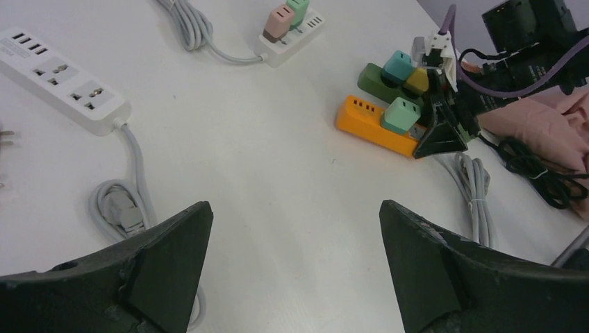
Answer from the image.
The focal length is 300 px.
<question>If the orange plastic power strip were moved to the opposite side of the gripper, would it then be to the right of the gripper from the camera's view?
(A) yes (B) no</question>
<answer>(B) no</answer>
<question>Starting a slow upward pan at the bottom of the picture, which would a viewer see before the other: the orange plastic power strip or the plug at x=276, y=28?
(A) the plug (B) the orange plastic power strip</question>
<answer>(B) the orange plastic power strip</answer>
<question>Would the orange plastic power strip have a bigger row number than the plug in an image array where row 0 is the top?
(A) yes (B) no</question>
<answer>(A) yes</answer>
